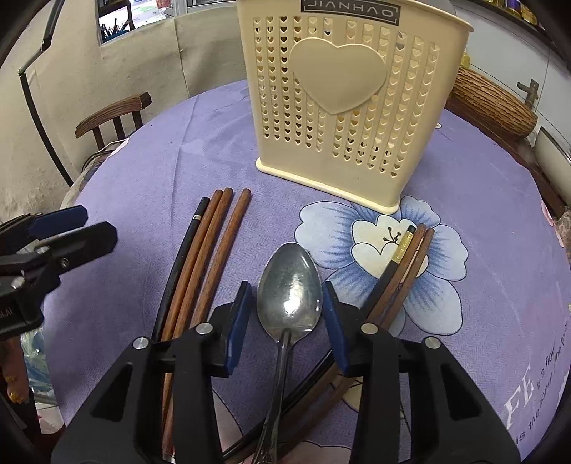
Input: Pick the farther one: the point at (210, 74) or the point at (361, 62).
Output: I think the point at (210, 74).
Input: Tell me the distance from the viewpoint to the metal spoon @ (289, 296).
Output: Close to 11.4 cm.
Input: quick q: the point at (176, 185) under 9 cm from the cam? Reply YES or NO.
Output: NO
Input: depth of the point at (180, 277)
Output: 12.7 cm or so.
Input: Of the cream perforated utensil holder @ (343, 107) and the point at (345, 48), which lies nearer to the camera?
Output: It's the point at (345, 48).
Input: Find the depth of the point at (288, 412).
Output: It's roughly 8.3 cm from the lens.
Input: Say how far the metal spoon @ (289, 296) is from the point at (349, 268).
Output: That's roughly 4.7 cm.
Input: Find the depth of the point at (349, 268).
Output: The camera is 13.7 cm from the point at (349, 268).
